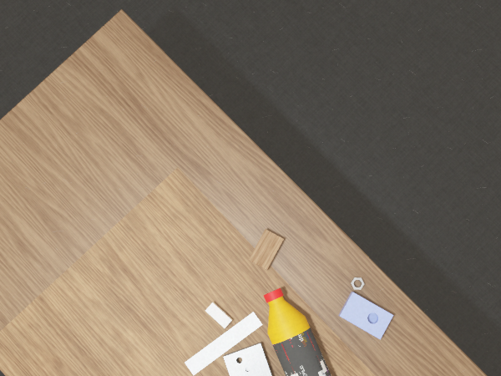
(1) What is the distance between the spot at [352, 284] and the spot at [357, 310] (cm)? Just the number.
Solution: 4.3
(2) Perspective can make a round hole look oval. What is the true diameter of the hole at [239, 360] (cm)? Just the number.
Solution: 1.0
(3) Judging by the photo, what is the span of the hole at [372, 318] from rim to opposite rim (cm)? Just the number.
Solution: 1.7
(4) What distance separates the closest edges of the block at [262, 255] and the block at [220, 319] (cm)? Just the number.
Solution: 8.9
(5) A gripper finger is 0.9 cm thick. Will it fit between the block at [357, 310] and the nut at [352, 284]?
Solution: No.
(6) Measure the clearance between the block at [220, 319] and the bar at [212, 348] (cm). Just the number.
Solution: 0.6
